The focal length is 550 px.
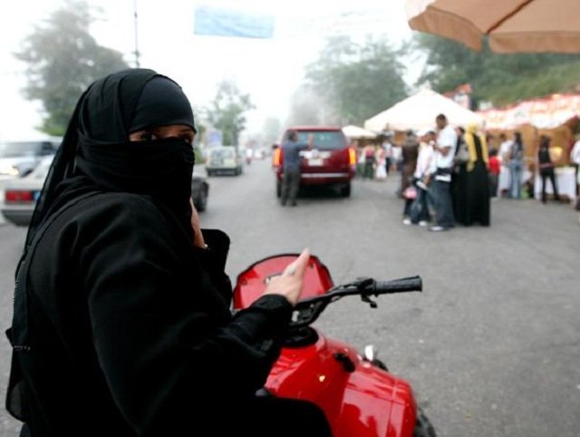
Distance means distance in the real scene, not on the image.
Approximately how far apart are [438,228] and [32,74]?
40.8 m

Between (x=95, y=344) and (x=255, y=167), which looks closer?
(x=95, y=344)

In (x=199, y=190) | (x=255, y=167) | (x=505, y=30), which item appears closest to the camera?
(x=505, y=30)

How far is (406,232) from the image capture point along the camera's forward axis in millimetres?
8773

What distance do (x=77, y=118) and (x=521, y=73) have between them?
39823 millimetres

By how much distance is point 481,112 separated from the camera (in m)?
20.2

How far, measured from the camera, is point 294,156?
12.0m

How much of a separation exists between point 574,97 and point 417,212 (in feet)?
23.9

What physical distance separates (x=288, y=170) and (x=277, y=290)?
10684mm

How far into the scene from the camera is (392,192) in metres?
16.0

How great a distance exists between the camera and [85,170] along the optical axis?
1.29 metres

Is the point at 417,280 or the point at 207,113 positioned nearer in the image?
the point at 417,280

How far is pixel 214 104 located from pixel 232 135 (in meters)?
4.63

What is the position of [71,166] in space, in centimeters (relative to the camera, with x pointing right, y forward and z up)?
(-59, 146, 14)

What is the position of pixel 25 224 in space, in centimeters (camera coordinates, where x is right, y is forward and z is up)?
(-380, 784, -8)

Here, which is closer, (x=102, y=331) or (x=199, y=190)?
(x=102, y=331)

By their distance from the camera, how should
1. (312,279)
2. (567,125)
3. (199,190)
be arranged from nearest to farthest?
(312,279) < (199,190) < (567,125)

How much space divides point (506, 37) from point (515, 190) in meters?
10.7

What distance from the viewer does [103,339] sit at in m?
1.05

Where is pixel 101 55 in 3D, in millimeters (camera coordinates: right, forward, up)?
(-14391, 41531, 12389)

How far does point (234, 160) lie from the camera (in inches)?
1085

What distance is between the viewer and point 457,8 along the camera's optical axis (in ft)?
11.6

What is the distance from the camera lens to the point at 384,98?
42.2 m
